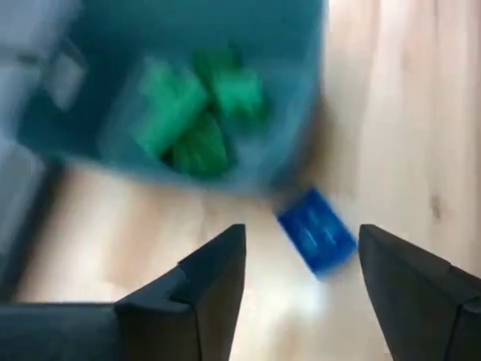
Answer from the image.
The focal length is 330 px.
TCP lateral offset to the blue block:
Right 17 millimetres.
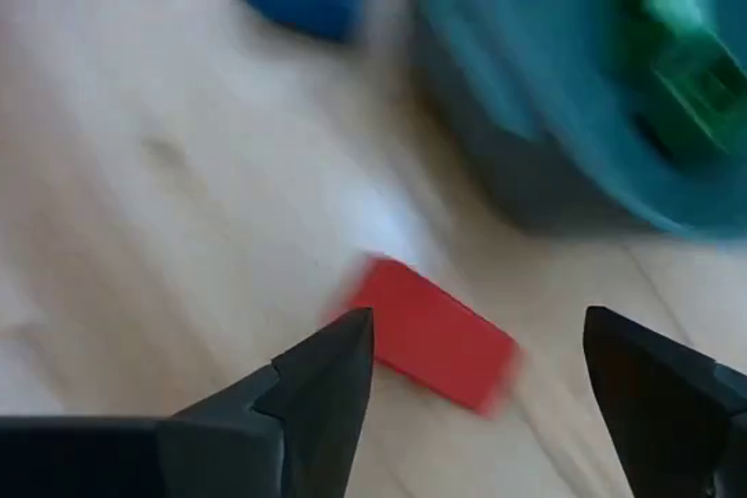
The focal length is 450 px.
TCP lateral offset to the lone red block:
Left 12 millimetres.
